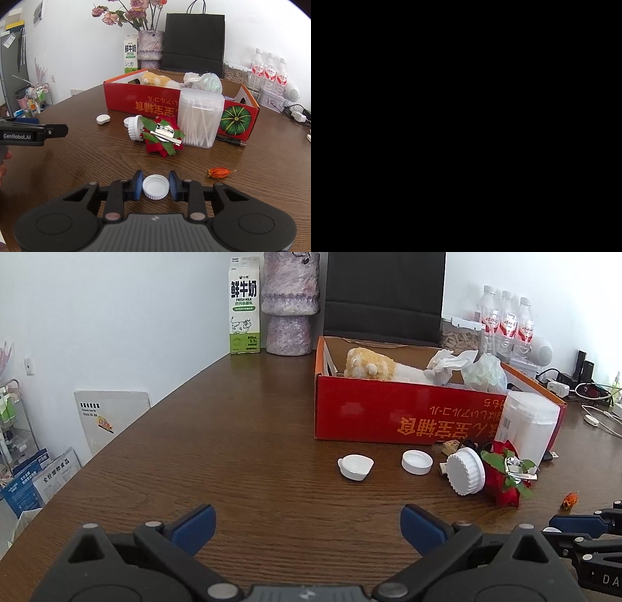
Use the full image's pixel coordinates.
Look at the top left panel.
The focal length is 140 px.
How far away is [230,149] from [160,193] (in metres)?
0.17

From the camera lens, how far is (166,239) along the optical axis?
4.3 cm

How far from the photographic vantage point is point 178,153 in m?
0.22

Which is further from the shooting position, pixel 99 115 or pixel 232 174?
pixel 99 115

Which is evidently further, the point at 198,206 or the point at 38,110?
the point at 38,110

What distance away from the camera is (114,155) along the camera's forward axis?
20.9 centimetres

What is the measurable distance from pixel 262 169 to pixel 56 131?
31.0cm

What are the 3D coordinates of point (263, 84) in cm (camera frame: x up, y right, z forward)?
(21.4, 40.8, 40.5)

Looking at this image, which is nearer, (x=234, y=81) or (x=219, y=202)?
(x=219, y=202)

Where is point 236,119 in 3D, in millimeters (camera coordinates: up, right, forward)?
(37, 142, 226)

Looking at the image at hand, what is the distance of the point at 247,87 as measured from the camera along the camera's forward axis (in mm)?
432

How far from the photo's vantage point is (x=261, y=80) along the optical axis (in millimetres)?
410

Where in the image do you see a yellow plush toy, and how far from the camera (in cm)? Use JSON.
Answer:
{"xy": [156, 79], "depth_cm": 36.2}

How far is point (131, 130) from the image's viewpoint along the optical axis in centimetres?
21.5

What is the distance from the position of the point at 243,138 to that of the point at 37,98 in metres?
1.85

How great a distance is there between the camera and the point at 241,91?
35.6 cm

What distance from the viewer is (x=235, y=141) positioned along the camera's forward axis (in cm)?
23.0

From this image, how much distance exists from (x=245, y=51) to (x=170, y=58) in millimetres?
347
